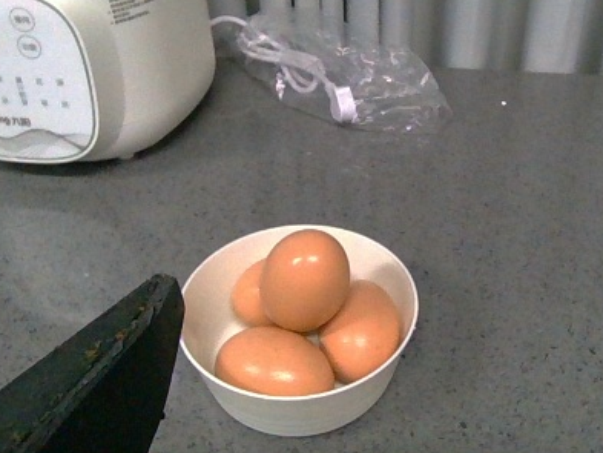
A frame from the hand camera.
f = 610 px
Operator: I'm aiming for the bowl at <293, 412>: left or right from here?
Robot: The lateral correction needed for the bowl at <293, 412> is to the left.
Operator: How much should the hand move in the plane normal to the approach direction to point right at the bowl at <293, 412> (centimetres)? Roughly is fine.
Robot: In the tool frame, pointing the fingers straight at the bowl at <293, 412> calls for a shift of 4 cm left and 16 cm down.
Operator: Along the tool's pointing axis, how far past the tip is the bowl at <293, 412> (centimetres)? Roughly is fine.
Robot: The along-axis distance from the fingertips to the bowl at <293, 412> works out to 10 cm.
